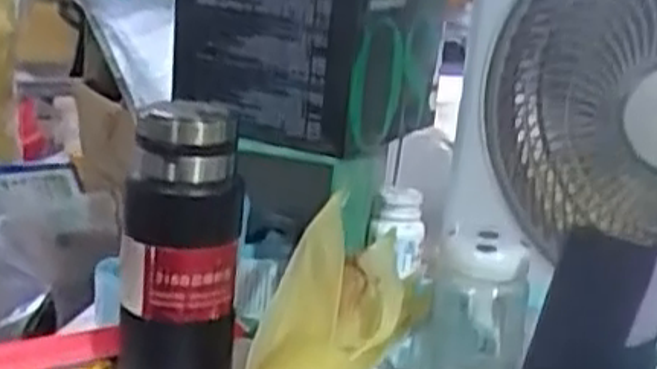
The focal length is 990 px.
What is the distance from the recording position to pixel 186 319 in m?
0.667

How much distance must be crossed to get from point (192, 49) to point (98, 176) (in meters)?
1.062

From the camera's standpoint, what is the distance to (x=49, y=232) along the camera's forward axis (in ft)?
5.126

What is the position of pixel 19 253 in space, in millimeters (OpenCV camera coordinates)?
(-445, 100, 1410)

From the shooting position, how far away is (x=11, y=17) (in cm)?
159.7

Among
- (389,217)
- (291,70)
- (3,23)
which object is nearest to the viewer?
(291,70)

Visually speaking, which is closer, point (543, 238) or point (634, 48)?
point (634, 48)

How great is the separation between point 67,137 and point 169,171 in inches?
81.86

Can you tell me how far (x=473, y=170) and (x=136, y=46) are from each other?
0.588 metres

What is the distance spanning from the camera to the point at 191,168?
643 mm

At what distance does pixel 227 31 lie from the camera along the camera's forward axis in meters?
0.762

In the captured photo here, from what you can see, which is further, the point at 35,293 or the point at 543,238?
the point at 35,293

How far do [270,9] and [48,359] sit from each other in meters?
0.308

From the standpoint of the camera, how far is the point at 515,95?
0.894 m

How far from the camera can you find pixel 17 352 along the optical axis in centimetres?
69.3

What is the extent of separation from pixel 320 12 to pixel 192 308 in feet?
0.767

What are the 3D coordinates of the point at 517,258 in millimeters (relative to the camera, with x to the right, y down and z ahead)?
(133, 52, 701)

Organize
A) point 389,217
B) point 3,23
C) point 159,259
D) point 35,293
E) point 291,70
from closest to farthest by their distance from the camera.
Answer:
point 159,259
point 291,70
point 389,217
point 35,293
point 3,23

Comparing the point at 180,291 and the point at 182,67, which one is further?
the point at 182,67

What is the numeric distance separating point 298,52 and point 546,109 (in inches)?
8.96

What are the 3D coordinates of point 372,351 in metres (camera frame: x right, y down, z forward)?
(0.030, 0.115, 0.677)

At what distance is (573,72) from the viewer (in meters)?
0.810

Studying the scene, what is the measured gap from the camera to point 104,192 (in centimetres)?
179.8
